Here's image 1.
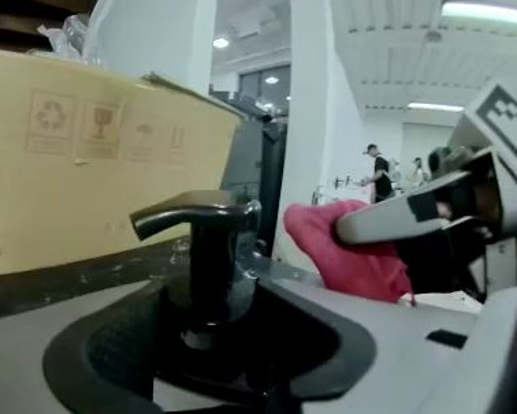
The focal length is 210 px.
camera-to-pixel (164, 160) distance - 290mm.
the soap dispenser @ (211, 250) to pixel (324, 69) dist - 1389mm.
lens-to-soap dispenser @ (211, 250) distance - 87mm.
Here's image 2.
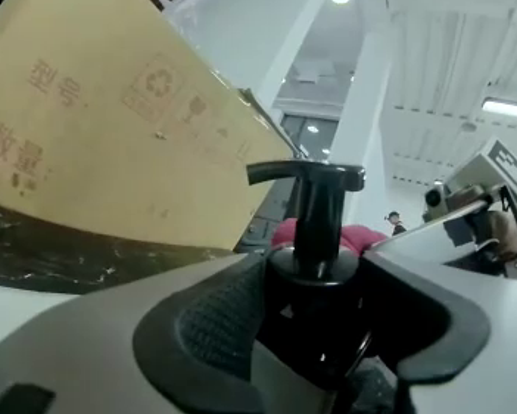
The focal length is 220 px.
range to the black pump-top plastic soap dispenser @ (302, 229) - 93mm.
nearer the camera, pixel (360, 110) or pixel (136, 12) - Pixel (136, 12).
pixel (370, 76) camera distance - 1324mm.
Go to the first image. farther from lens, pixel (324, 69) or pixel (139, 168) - Pixel (324, 69).
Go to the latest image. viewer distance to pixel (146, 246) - 312mm.
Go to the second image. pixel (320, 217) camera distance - 89mm.
